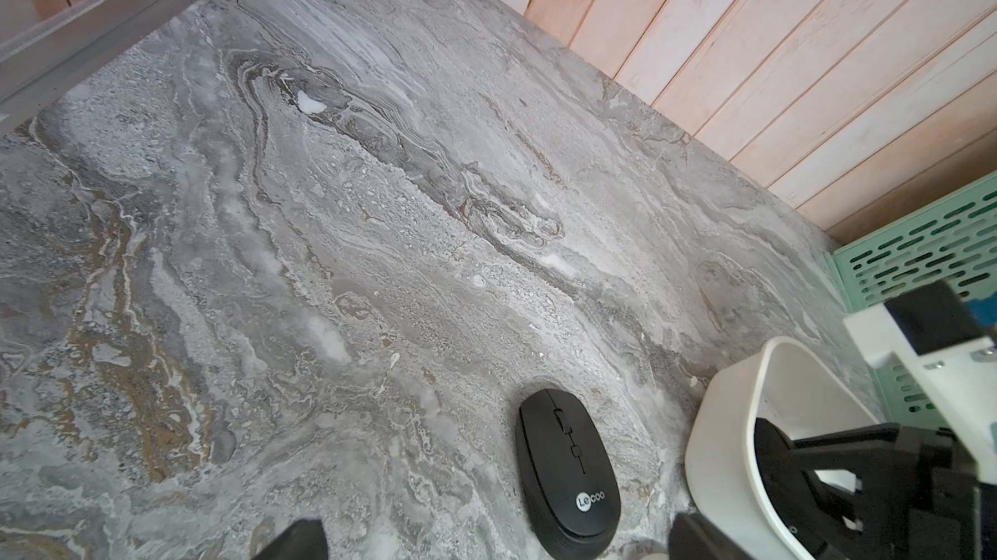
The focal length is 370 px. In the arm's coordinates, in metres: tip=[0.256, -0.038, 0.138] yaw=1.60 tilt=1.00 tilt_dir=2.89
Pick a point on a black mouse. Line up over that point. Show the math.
Black mouse: pixel (571, 495)
Spot straight below the gripper: (403, 526)
Error right in the picture ≈ 0.086 m
Error up in the picture ≈ 0.014 m
Picture right, in the arm's axes = (cos(yaw), sin(yaw)) = (cos(1.60), sin(1.60)) = (-0.029, 1.000)
Picture up, in the arm's axes = (-sin(yaw), cos(yaw)) = (-1.000, -0.029)
Move = error right × picture right + error up × picture up = 0.086 × (-0.029, 1.000) + 0.014 × (-1.000, -0.029) = (-0.016, 0.086) m
Goal = tip + move = (0.256, -0.038) + (-0.016, 0.086) = (0.240, 0.048) m
Distance to move = √((-0.016)² + 0.086²) = 0.087 m
Lined up before moving (within 0.02 m)? 0.087 ≥ 0.02, so no
